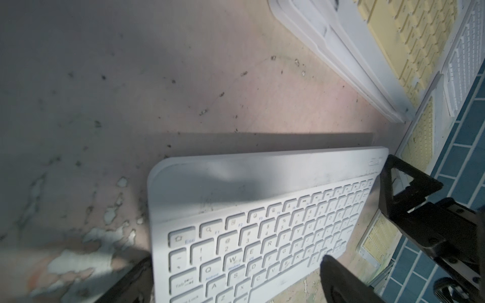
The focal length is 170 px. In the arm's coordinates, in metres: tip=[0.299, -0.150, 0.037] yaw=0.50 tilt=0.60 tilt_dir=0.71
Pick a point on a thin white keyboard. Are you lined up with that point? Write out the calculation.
Thin white keyboard: pixel (231, 254)
Where the gripper would land if it went straight down: (221, 235)
Gap right in the picture ~ 0.007 m
Gap up in the picture ~ -0.018 m
Picture right, in the arm's axes = (cos(yaw), sin(yaw)) = (cos(0.50), sin(0.50)) = (0.878, 0.479)
Picture up, in the arm's axes = (-sin(yaw), cos(yaw)) = (-0.479, 0.878)
Move = gap right * picture right + gap up * picture up = 0.007 * (0.878, 0.479) + (-0.018) * (-0.479, 0.878) = (0.015, -0.012) m
New position = tip + move = (0.299, -0.150) + (0.015, -0.012) = (0.314, -0.162) m
Distance to move = sqrt(0.015**2 + (-0.012)**2) = 0.019 m
Lined up (within 0.02 m)? 0.019 < 0.02, so yes
